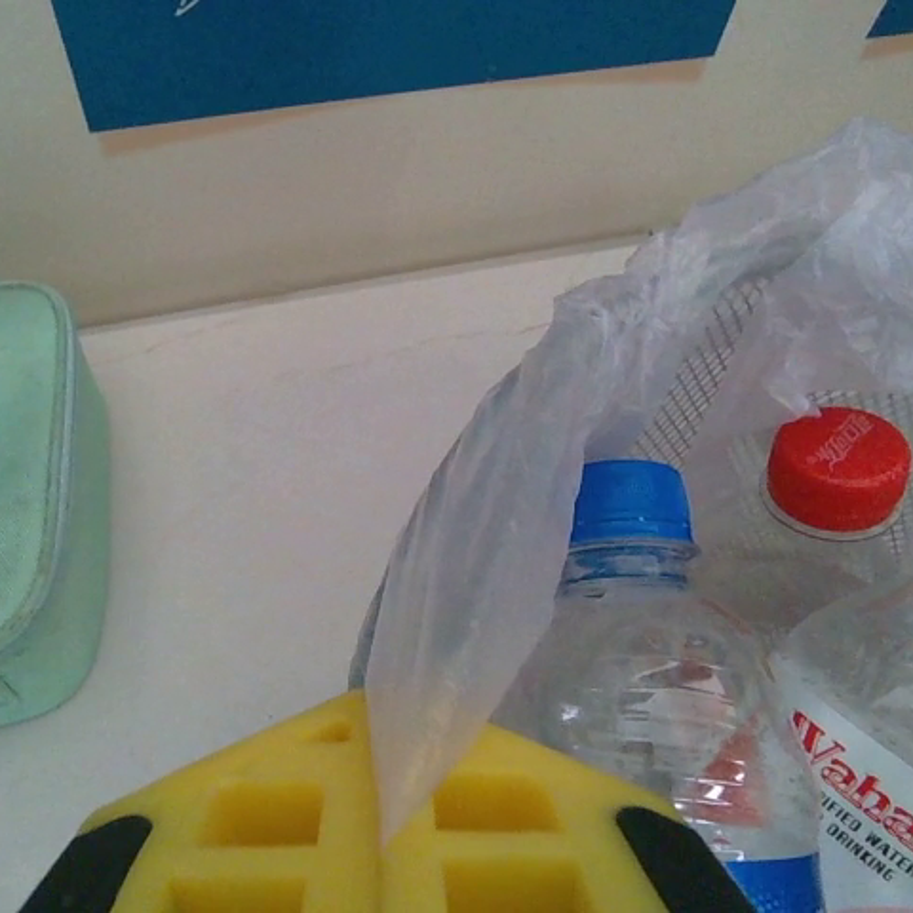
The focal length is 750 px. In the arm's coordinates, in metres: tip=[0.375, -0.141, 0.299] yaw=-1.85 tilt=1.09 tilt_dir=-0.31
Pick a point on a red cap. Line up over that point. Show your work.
Red cap: at (837, 468)
Going straight down, the gripper lands at: (384, 733)
Offset right in the image ≈ 0.104 m
Offset up in the image ≈ 0.069 m
Image right, in the arm's axes = (cos(yaw), sin(yaw)) = (cos(-1.85), sin(-1.85)) = (-0.276, -0.961)
Image up, in the arm's axes = (-sin(yaw), cos(yaw)) = (0.961, -0.276)
Move = offset right × image right + offset up × image up = 0.104 × (-0.276, -0.961) + 0.069 × (0.961, -0.276) = (0.038, -0.119) m
Goal = tip + move = (0.375, -0.141) + (0.038, -0.119) = (0.413, -0.260) m
Distance to move = √(0.038² + (-0.119)²) = 0.125 m
Already lined up (within 0.02 m)? 0.125 ≥ 0.02, so no
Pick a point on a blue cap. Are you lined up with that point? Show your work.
Blue cap: at (632, 501)
Going straight down, the gripper lands at: (384, 733)
Offset right in the image ≈ 0.053 m
Offset up in the image ≈ 0.056 m
Image right, in the arm's axes = (cos(yaw), sin(yaw)) = (cos(-1.85), sin(-1.85)) = (-0.276, -0.961)
Image up, in the arm's axes = (-sin(yaw), cos(yaw)) = (0.961, -0.276)
Move = offset right × image right + offset up × image up = 0.053 × (-0.276, -0.961) + 0.056 × (0.961, -0.276) = (0.039, -0.066) m
Goal = tip + move = (0.375, -0.141) + (0.039, -0.066) = (0.414, -0.207) m
Distance to move = √(0.039² + (-0.066)²) = 0.077 m
Lined up (within 0.02 m)? 0.077 ≥ 0.02, so no
